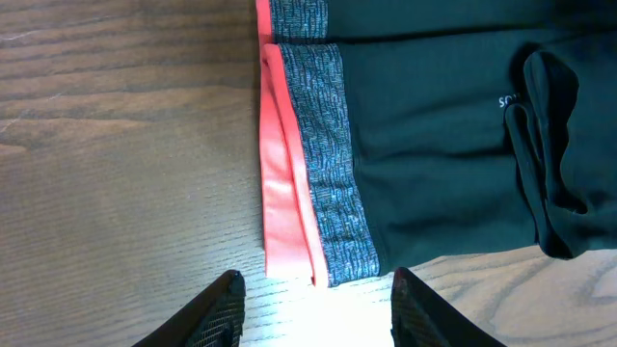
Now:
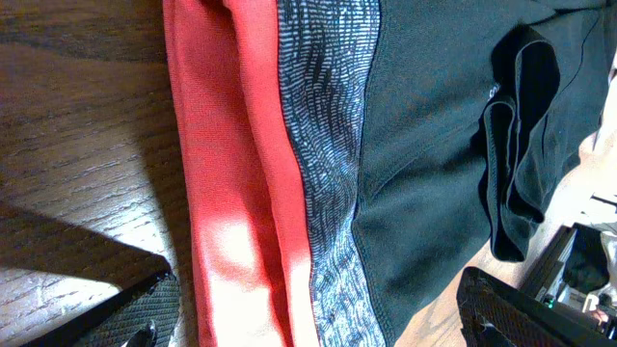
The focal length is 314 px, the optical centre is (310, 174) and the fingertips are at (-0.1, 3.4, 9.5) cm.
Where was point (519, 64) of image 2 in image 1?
[531, 73]
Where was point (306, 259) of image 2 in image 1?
[303, 163]
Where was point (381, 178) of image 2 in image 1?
[379, 150]
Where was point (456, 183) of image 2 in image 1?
[477, 172]
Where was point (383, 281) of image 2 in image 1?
[384, 220]
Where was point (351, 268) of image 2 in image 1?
[348, 193]
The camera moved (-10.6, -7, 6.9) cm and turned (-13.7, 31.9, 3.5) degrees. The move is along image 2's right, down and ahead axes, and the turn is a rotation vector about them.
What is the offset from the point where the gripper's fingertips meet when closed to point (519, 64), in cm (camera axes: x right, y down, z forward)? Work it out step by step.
Same point in image 1: (531, 73)
Lens distortion: small
Without the rotation = (531, 73) rotated by (13.7, -31.9, -3.5) degrees = (330, 2)
Shift in x = 330 - 519 = -189 px
Pixels from centre = 330 - 310 = 20 px
Depth = (focal length × move right - pixels from centre × move ahead) / shift = (314 × (-10.6) - 20 × 6.9) / (-189) = (-3328.4 - 138) / (-189) = -3466.4 / (-189) = 18.3 cm
Right of the camera ≈ 12.3 cm
Down from the camera ≈ -6.5 cm
From the fingertips = (right, down, depth) - fingertips = (12.3, -6.5, 18.3) - (-0.1, 3.4, 9.5) = (12.4, -9.9, 8.8) cm
Would closing now pinch that exact spot? no
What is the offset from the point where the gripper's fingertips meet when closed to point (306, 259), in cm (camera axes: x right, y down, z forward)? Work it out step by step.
Same point in image 1: (303, 163)
Lens distortion: small
Without the rotation = (303, 163) rotated by (13.7, -31.9, -3.5) degrees = (95, 80)
Shift in x = 95 - 306 = -211 px
Pixels from centre = 95 - 310 = -215 px
Depth = (focal length × move right - pixels from centre × move ahead) / shift = (314 × (-10.6) - (-215) × 6.9) / (-211) = (-3328.4 - (-1483.5)) / (-211) = -1844.9 / (-211) = 8.7 cm
Right of the camera = (x - centre x) × depth / focal length = (306 - 310) × 8.7 / 314 = -0.1 cm
Down from the camera = (y - centre y) × depth / focal length = (259 - 174) × 8.7 / 314 = 2.4 cm
From the fingertips = (right, down, depth) - fingertips = (-0.1, 2.4, 8.7) - (-0.1, 3.4, 9.5) = (0.0, -1.0, -0.8) cm
Would closing now pinch that exact spot? maybe
